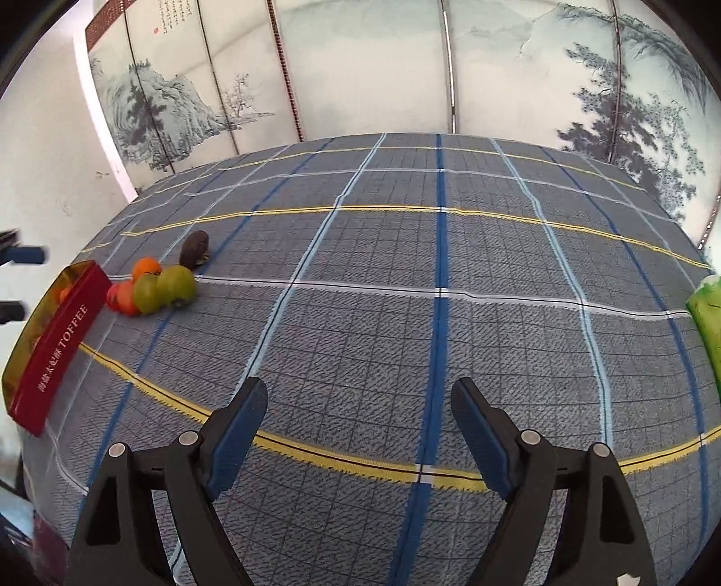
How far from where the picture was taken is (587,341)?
0.129m

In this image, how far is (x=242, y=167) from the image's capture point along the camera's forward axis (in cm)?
46.2

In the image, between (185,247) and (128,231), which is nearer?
(185,247)

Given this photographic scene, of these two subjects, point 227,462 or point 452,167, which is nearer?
point 227,462

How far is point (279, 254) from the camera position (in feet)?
0.749

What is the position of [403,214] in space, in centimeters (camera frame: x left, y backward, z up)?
(-4.1, -24.3, 8.5)

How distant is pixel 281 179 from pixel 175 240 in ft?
0.566

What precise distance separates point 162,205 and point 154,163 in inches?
48.94

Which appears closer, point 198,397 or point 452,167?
point 198,397

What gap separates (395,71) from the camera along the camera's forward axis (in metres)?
0.574

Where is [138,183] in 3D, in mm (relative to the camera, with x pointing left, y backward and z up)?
(1463, -1259, 815)

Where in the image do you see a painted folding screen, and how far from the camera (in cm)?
(361, 68), 58.3 cm

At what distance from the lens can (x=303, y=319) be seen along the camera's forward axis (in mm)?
174

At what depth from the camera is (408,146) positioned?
393 mm

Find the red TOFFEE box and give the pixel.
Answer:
(59,343)

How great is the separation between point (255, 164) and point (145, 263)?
0.336 metres

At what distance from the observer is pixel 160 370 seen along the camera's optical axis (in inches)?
6.28

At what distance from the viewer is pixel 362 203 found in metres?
0.266

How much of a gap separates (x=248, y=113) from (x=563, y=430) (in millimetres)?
1240
